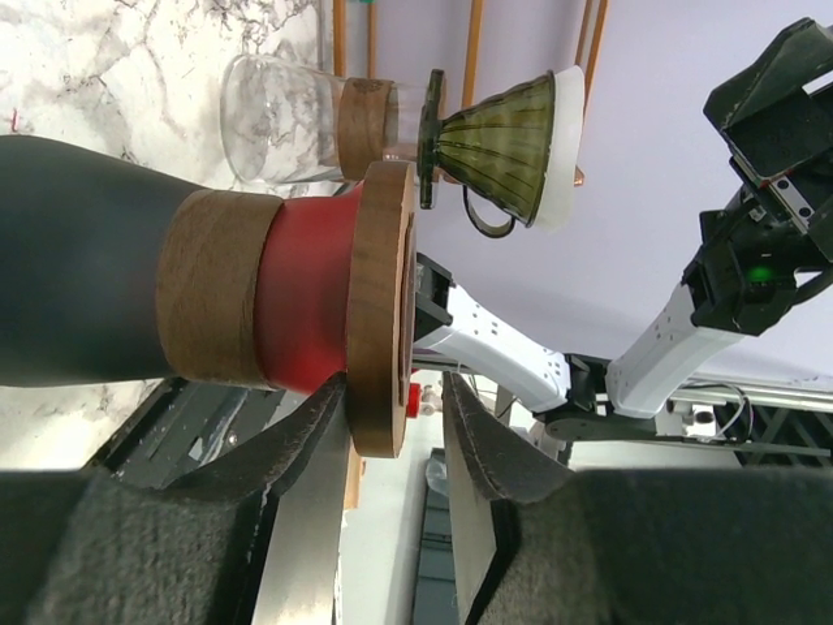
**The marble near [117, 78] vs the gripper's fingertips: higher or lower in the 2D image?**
In the 2D image, the marble near [117, 78] appears higher than the gripper's fingertips.

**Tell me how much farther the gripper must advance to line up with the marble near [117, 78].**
0.150 m ahead.

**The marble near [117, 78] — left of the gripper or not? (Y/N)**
Y

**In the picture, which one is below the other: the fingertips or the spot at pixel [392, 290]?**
The fingertips appear below the spot at pixel [392, 290] in the picture.

